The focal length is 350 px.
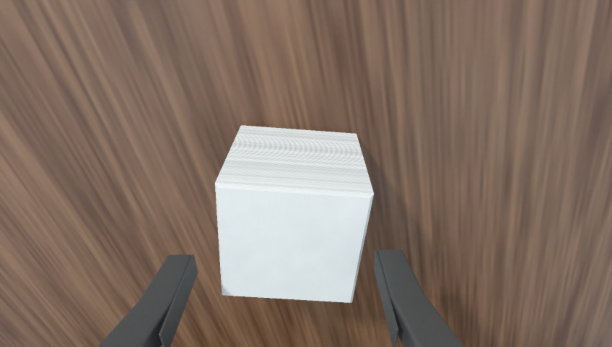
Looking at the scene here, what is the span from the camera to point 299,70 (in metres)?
0.151

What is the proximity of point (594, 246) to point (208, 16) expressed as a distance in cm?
23.2

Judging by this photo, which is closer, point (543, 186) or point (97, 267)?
point (543, 186)

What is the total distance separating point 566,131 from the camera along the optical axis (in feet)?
0.537

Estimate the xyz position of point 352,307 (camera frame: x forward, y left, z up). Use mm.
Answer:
(224, -30, -85)

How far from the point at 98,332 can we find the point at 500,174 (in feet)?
0.878

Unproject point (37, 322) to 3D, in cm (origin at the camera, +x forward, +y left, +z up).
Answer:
(23.4, 17.8, -9.9)

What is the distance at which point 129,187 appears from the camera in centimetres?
18.1

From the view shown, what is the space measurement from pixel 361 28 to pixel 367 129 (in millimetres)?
44

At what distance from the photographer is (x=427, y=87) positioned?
0.506ft

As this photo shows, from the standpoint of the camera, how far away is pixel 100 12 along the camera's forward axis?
0.462ft

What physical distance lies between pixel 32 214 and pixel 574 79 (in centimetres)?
27.3

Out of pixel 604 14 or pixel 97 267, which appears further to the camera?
pixel 97 267

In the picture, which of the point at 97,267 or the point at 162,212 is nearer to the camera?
the point at 162,212

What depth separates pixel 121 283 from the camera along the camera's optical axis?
0.706ft

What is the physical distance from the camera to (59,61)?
15.0 cm

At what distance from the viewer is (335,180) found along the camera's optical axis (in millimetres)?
125
